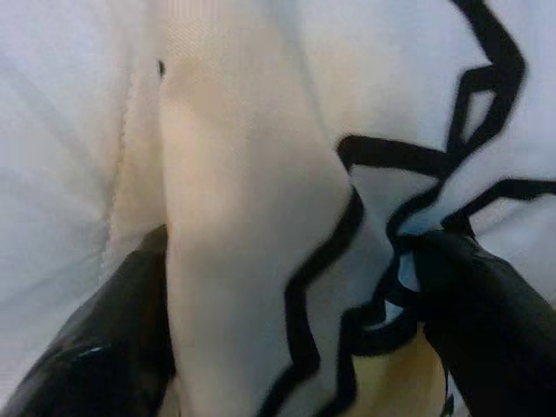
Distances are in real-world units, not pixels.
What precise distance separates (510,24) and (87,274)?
11.5 centimetres

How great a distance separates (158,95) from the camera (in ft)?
0.24

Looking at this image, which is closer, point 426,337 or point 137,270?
point 137,270

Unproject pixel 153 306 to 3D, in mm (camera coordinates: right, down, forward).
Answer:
(-24, 17, 64)

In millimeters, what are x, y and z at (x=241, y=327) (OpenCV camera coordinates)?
(-8, 22, 68)

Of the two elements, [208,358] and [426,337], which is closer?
[208,358]

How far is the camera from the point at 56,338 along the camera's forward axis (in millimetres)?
60

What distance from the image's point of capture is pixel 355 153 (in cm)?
7.5

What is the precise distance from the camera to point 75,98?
0.256 ft

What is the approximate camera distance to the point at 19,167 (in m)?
0.08

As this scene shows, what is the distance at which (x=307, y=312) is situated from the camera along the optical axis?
0.247ft

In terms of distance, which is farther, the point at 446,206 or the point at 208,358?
the point at 446,206

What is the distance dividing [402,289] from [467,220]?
0.03 m

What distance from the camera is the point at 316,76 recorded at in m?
0.07

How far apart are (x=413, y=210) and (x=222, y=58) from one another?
0.06 metres

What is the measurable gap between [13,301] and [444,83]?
0.11 metres

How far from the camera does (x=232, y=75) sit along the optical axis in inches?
2.43

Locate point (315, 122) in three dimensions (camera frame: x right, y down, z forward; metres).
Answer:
(0.007, -0.018, 0.069)

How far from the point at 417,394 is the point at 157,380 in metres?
0.07

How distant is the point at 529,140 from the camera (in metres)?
0.09

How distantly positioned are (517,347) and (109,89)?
96 millimetres
